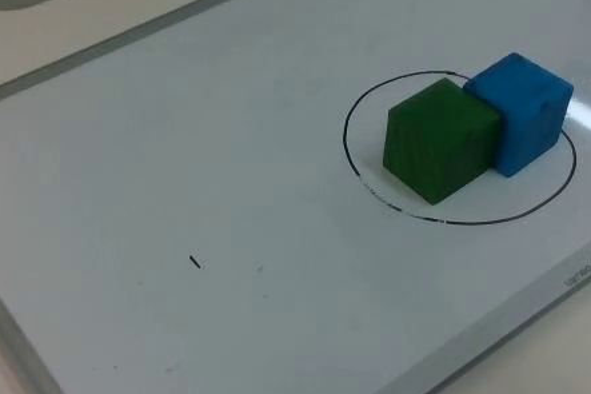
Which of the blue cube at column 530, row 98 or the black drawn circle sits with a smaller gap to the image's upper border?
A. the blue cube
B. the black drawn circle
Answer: A
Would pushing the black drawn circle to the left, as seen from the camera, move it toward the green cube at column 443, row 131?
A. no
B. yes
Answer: B
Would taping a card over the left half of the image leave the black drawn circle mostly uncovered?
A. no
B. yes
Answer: B
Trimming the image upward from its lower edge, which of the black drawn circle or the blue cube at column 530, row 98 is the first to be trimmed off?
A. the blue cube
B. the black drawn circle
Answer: B
